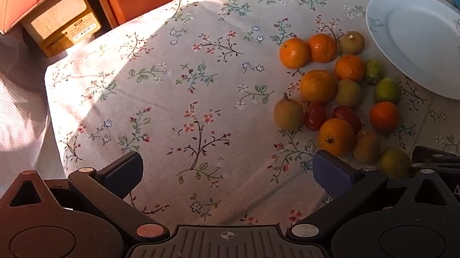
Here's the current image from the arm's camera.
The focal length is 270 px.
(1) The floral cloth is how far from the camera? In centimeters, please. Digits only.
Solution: 27.3
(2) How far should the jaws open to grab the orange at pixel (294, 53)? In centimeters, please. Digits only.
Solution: 3.2
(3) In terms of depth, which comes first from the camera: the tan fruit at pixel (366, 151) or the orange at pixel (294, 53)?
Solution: tan fruit
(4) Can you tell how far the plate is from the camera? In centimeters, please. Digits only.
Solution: 27.9
